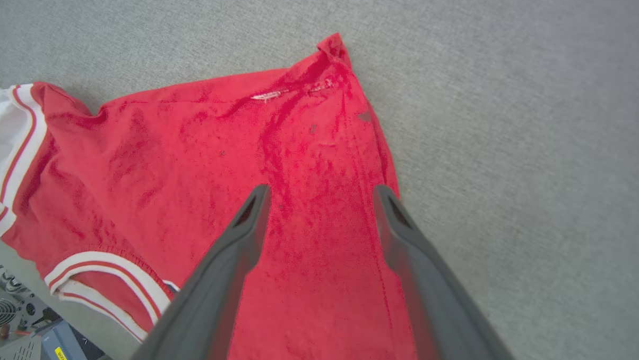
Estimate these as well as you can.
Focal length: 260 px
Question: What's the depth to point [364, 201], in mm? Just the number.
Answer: 181

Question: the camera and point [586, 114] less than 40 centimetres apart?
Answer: Yes.

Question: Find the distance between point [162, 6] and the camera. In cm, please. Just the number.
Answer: 20.8

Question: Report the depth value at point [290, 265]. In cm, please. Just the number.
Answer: 18.8

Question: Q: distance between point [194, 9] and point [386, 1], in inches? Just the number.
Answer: 6.0

